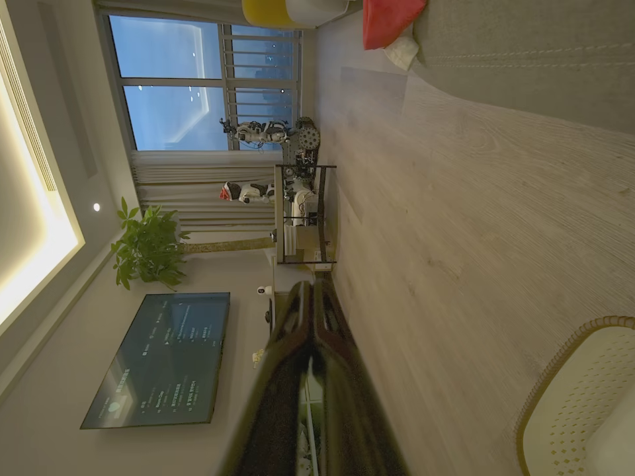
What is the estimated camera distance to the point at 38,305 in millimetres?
2762

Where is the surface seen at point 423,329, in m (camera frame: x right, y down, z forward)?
(0.357, 0.310, 1.123)

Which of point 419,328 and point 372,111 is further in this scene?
point 372,111

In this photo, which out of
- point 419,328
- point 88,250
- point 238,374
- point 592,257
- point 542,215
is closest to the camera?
point 592,257

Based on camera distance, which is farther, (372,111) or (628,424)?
(372,111)

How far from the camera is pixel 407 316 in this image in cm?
126.6

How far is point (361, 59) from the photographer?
1741mm

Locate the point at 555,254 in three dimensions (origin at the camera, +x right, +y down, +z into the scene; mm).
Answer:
(415, 29, 585)

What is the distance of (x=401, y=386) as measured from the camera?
133.9cm

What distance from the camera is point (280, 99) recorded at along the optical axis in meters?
3.797

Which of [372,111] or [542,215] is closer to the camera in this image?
[542,215]

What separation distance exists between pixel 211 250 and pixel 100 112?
75.52 inches

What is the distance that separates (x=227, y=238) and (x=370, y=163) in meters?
2.207

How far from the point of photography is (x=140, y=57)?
3462 millimetres

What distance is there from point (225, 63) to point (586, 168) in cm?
380.3

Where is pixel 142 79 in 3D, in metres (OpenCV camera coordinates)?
(-1.916, -1.742, 3.564)

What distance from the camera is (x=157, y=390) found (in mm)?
2178

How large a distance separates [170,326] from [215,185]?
1825 millimetres

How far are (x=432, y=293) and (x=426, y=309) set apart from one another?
0.082 metres

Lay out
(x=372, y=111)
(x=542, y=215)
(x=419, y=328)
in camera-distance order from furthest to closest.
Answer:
(x=372, y=111)
(x=419, y=328)
(x=542, y=215)

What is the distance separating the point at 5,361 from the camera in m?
2.382

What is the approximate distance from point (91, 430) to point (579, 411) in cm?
252.5

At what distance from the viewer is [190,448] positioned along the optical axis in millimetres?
1885
